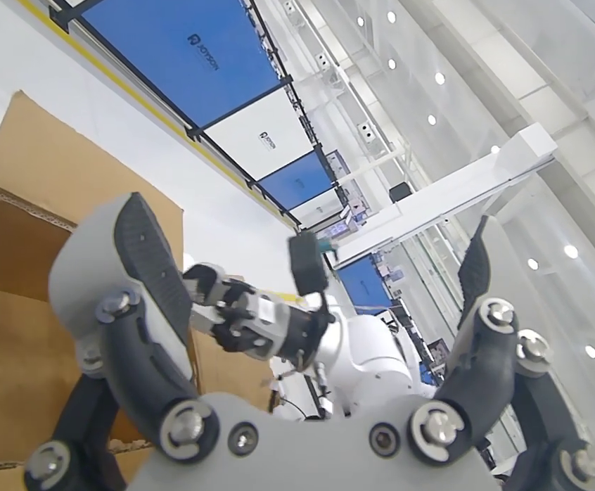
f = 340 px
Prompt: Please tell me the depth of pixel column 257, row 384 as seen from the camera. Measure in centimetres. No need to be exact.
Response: 56

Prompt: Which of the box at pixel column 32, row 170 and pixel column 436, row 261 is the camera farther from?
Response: pixel column 436, row 261

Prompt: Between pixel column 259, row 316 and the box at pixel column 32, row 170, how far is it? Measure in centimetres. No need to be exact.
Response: 28

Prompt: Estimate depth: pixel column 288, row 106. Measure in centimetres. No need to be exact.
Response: 348

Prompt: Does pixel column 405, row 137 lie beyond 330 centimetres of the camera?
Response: yes

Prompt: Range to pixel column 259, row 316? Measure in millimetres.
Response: 363

